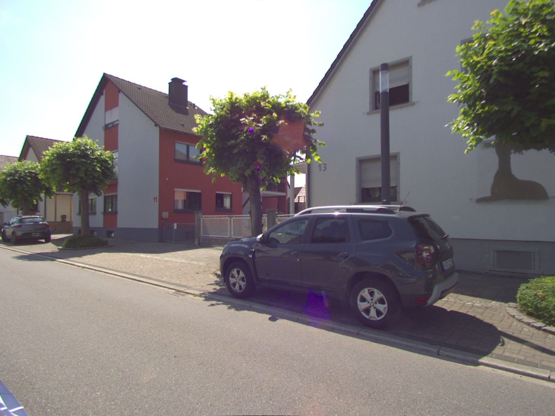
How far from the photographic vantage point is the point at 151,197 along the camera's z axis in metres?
18.7

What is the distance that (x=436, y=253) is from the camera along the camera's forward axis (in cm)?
464

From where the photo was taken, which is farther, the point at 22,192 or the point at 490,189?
the point at 22,192

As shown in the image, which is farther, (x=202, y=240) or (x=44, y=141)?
(x=44, y=141)

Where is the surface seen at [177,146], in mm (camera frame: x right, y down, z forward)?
(-5772, -3467, 19752)

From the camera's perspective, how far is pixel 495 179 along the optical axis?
30.0ft

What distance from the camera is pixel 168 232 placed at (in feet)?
60.9

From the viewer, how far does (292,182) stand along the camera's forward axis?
1442 cm

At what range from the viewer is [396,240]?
186 inches

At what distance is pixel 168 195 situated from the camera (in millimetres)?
18764

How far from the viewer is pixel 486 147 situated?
8.96 m

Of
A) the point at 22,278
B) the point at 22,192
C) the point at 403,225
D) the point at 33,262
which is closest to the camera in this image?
the point at 403,225

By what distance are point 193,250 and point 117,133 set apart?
1156cm

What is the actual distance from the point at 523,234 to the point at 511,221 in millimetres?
370

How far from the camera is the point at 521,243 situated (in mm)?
8342

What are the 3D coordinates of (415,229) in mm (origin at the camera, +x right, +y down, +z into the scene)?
(1817, 271, 4663)

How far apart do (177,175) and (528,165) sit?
15.8 metres

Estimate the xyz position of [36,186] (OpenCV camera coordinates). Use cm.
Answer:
(-1668, -147, 2325)

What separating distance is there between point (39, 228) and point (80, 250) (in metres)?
5.91

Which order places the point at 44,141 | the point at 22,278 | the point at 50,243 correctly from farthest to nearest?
the point at 44,141 > the point at 50,243 > the point at 22,278

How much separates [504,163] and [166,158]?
15377 mm

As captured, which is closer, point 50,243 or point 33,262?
point 33,262

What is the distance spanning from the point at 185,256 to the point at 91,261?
10.3 feet
